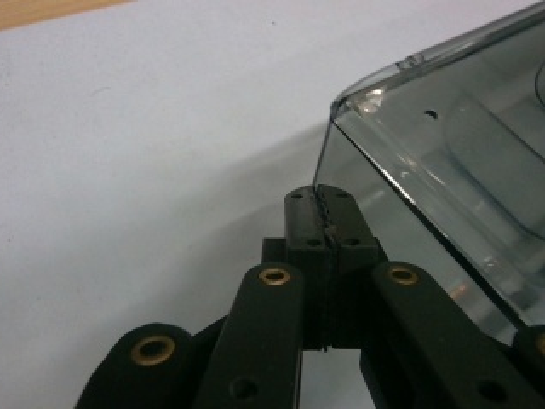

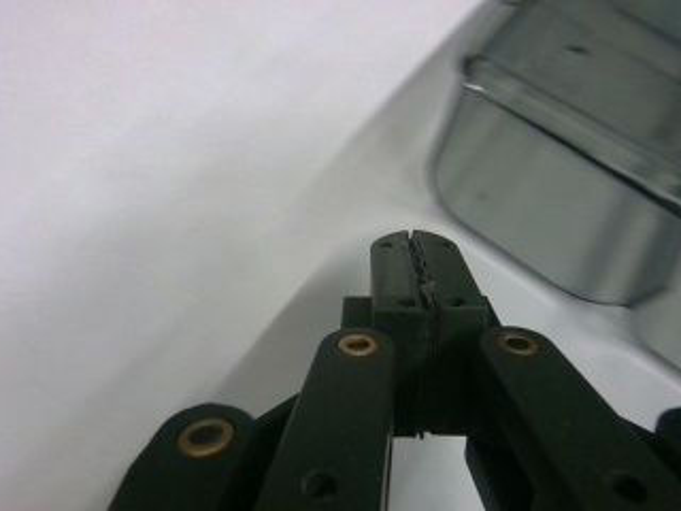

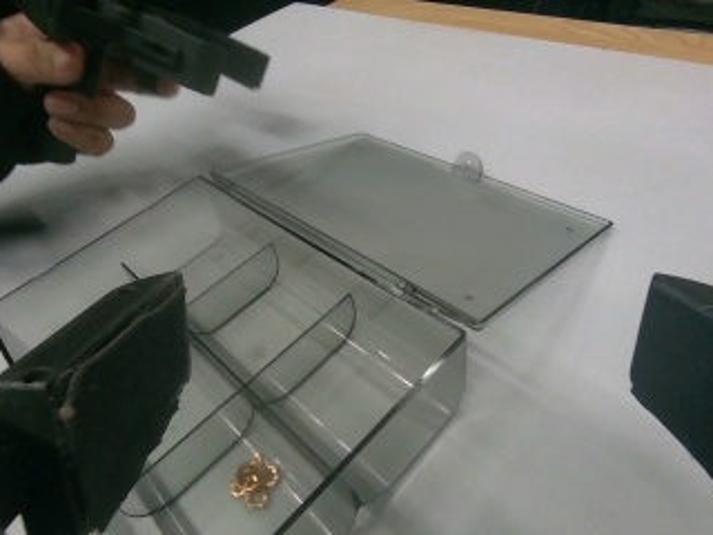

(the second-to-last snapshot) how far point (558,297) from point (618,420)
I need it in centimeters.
The distance is about 7.2cm.
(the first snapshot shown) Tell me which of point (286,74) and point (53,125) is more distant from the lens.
My answer is point (286,74).
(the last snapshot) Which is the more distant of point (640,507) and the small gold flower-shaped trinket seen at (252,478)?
The small gold flower-shaped trinket seen at (252,478) lies farther out.
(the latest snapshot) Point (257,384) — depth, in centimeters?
Point (257,384) sits about 21.7cm away.
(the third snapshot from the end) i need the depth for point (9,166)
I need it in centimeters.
14.9cm from the camera.
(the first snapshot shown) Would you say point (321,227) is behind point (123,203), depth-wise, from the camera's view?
No
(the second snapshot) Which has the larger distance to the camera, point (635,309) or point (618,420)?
Point (635,309) is farther.
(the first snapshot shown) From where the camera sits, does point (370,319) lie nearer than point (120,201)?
Yes
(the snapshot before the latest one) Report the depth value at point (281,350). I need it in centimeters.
About 11.2cm from the camera.
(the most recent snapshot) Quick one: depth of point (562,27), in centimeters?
Point (562,27) sits about 45.7cm away.
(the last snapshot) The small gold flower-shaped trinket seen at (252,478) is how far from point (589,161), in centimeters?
roughly 25.1cm
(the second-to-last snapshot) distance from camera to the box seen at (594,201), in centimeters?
14.5cm.
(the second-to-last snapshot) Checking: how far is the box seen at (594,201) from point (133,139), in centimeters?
~14.2cm
